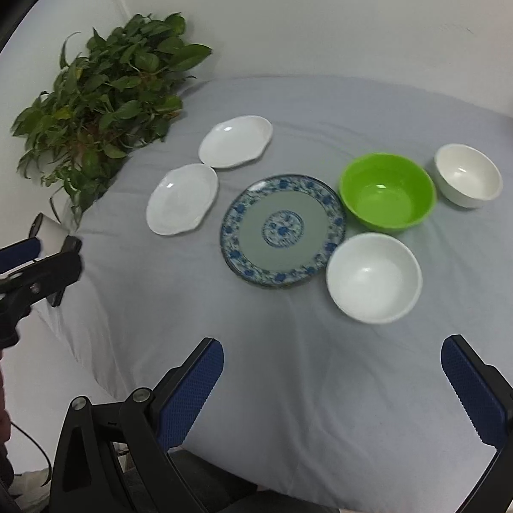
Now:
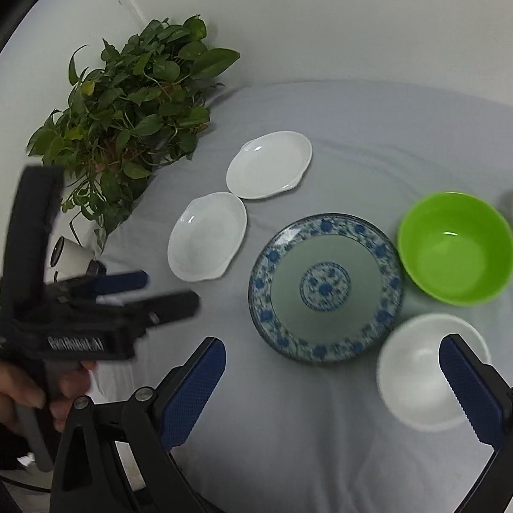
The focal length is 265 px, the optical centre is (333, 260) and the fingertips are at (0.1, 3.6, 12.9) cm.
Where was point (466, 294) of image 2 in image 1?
[395, 223]
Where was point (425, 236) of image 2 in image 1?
[362, 187]
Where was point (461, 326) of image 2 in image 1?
[394, 243]
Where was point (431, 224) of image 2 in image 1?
[366, 178]
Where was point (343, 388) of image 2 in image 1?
[301, 304]
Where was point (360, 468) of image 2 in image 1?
[323, 380]
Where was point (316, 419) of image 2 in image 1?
[279, 334]
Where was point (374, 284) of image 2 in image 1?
[322, 224]
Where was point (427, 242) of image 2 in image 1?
[363, 191]
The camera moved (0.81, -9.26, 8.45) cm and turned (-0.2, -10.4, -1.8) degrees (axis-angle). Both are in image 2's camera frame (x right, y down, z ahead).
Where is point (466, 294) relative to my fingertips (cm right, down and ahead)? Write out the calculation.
Match in image 1: (395, 223)
Lens distortion: significant, but it mostly cancels in the depth
Without the rotation = (395, 223) rotated by (0.2, 10.4, 1.8) degrees = (450, 223)
Shift in y = 223 - 294 = -71 px
Pixels from centre = 223 - 260 = -37 px
Depth = (focal length * move down - pixels from centre * move ahead) / shift = (265 * (-9.26) - (-37) * 8.45) / (-71) = (-2453.9 - (-312.65)) / (-71) = -2141.25 / (-71) = 30.2 cm
Right of the camera: about 16.8 cm
Down from the camera: about 4.2 cm
Offset = (right, down, depth) - fingertips = (16.8, 4.2, 30.2) - (0.1, 3.6, 12.9) = (16.7, 0.6, 17.3) cm
Between the fingers? no
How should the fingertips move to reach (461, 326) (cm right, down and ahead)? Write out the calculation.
Match in image 1: (394, 243)
Lens distortion: too large to triangulate
Depth: about 25.8 cm
Right of the camera: about 13.9 cm
Down from the camera: about 7.1 cm
Offset = (right, down, depth) - fingertips = (13.9, 7.1, 25.8) - (0.1, 3.6, 12.9) = (13.8, 3.5, 12.9) cm
Between the fingers? no
